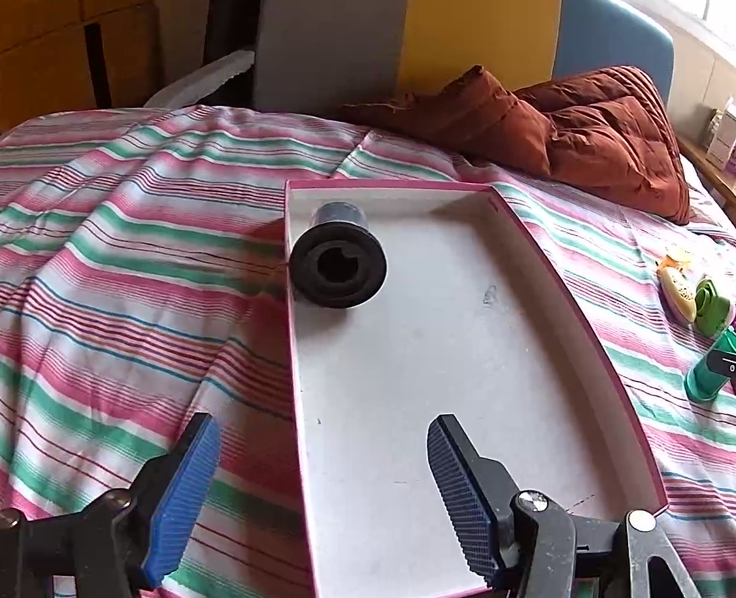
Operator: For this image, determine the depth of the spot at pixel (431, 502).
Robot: 0.18 meters
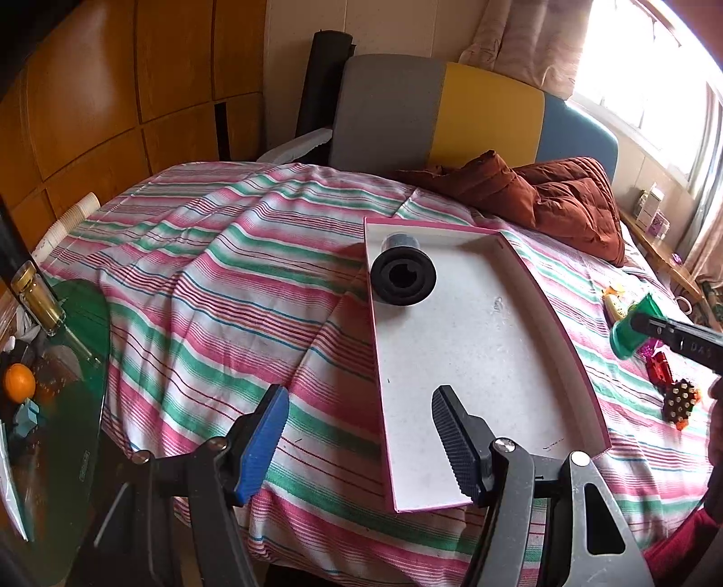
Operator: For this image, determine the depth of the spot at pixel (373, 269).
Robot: 0.24 meters
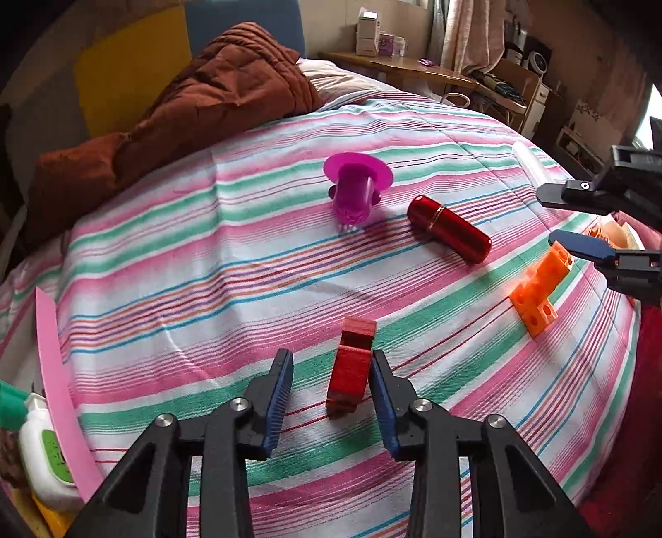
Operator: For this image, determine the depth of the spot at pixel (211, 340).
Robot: 0.14 meters
